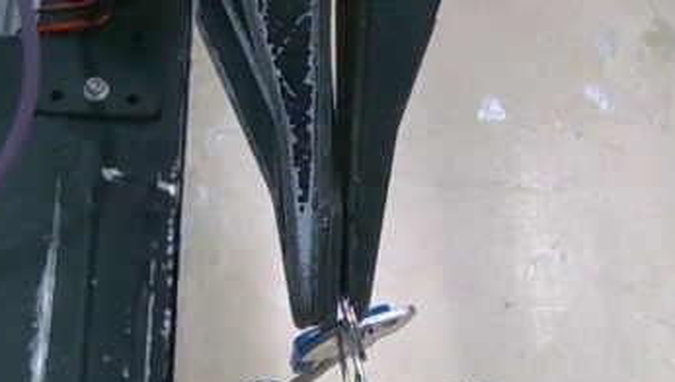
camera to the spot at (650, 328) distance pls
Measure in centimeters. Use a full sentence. In camera coordinates, the spot at (650, 328) has a depth of 46.9 centimeters.
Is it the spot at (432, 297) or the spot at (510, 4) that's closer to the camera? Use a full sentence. For the spot at (432, 297) versus the spot at (510, 4), closer to the camera is the spot at (432, 297).
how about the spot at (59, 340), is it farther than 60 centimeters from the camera No.
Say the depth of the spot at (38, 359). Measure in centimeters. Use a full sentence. The distance between the lens and the spot at (38, 359) is 42.2 centimeters.
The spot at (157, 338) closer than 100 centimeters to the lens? Yes.
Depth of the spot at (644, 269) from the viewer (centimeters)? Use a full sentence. The spot at (644, 269) appears at a camera distance of 48.2 centimeters.
